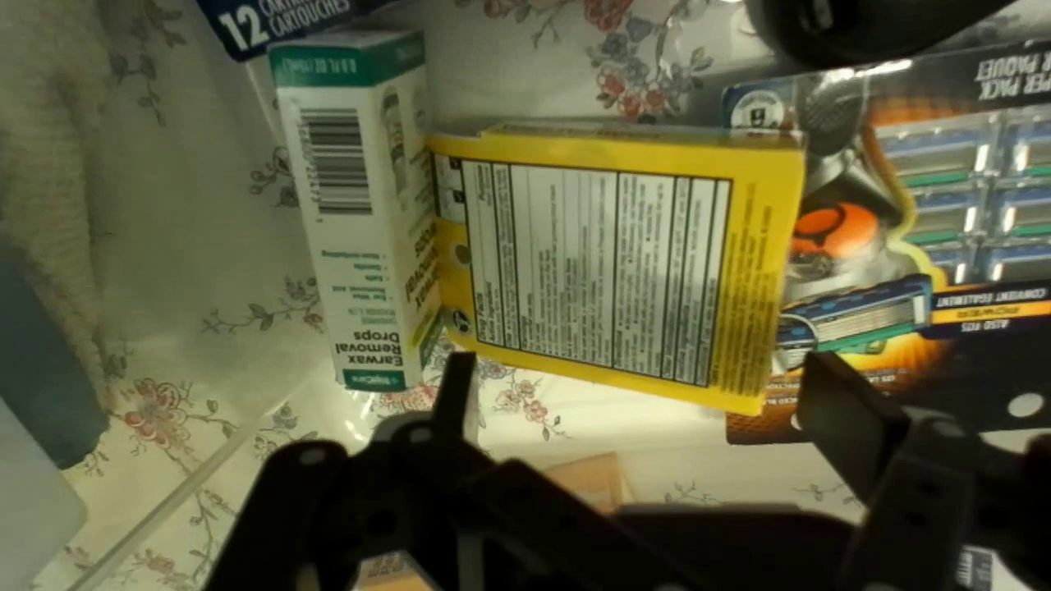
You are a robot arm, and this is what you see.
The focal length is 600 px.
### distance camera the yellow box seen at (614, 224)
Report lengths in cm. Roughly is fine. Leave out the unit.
17

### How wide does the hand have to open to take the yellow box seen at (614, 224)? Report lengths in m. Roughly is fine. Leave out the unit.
0.10

